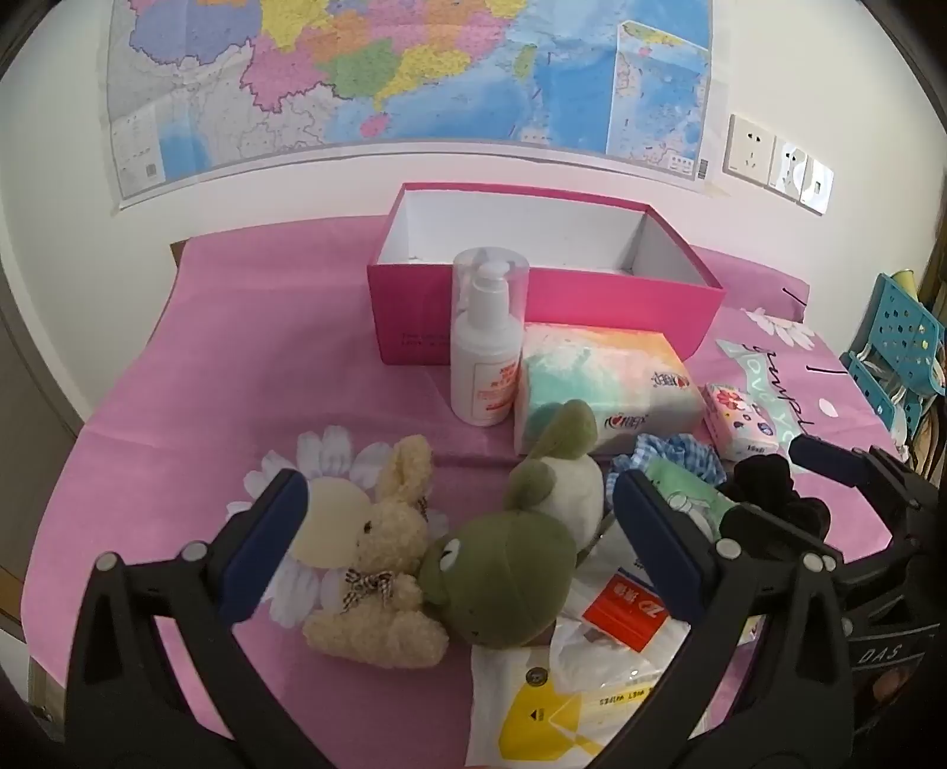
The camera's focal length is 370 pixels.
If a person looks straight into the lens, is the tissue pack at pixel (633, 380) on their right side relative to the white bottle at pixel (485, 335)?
no
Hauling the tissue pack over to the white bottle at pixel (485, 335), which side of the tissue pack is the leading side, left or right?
left
